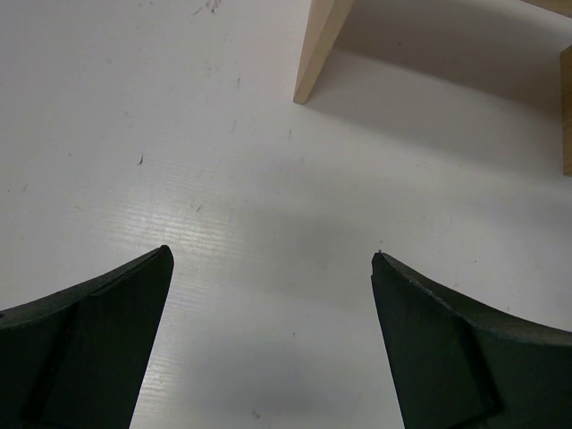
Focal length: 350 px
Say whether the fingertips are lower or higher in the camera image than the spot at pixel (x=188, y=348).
Higher.
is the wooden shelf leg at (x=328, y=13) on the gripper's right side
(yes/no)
yes
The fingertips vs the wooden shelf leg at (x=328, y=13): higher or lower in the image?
Lower.
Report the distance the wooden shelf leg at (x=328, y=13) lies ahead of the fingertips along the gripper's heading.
0.228 m forward.
